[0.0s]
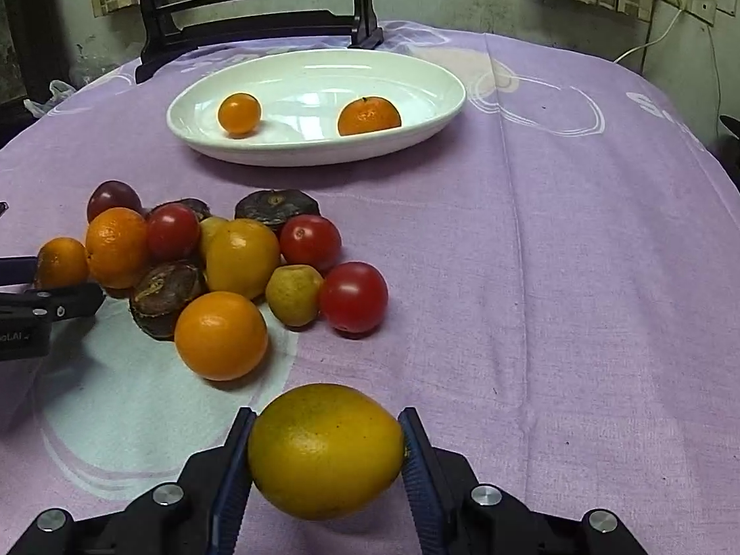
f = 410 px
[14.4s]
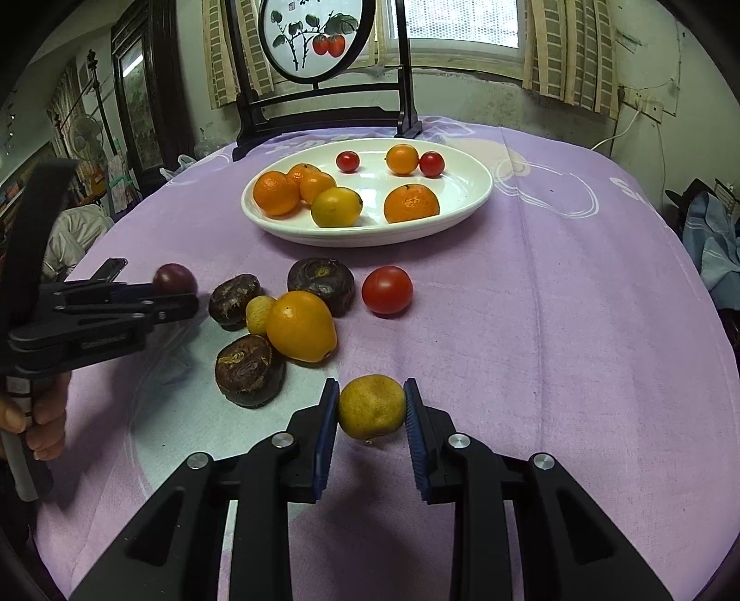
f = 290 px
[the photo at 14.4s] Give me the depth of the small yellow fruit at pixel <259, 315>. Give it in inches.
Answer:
6.3 inches
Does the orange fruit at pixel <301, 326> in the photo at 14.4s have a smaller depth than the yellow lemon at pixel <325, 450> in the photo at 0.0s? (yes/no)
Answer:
no
